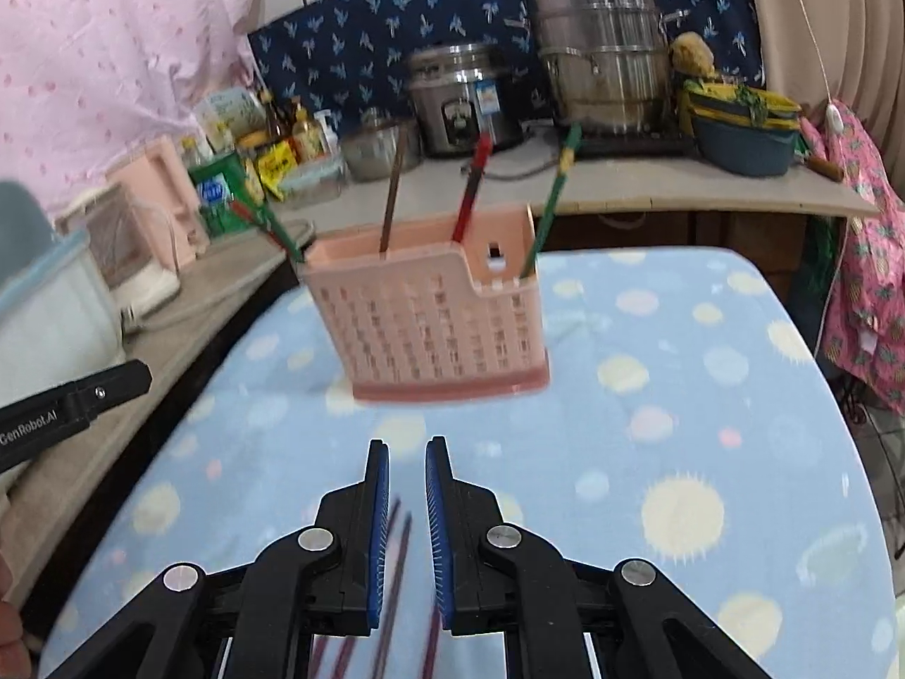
Split the photo with one vertical cut so the green-and-yellow chopstick at (564, 154) and the dark maroon chopstick at (427, 675) land in different parts: is the green-and-yellow chopstick at (564, 154) in the left or right part? Return JSON.

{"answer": "right"}

If a laser pointer held at the green-and-yellow chopstick at (564, 154) put its dot on the dark maroon chopstick at (427, 675), in which direction across the image was it shining, right or left? Return JSON.

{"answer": "left"}

